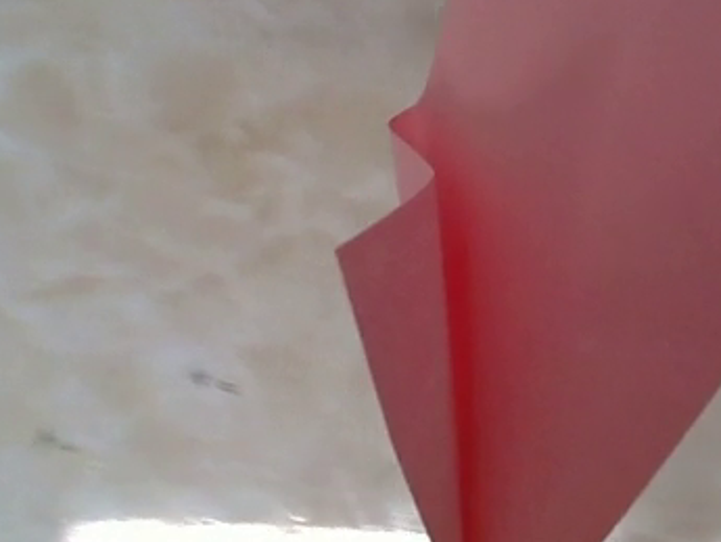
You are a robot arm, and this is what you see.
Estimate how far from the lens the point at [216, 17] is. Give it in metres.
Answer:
Estimated at 0.232 metres.
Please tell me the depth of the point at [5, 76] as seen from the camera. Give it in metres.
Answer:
The point at [5, 76] sits about 0.246 metres away.
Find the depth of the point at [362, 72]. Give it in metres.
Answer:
Roughly 0.226 metres.
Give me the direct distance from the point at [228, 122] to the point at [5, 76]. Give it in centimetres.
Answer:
My estimate is 6.6 centimetres.
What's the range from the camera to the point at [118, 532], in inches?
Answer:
Maybe 10.2 inches.
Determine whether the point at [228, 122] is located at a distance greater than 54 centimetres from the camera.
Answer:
No.
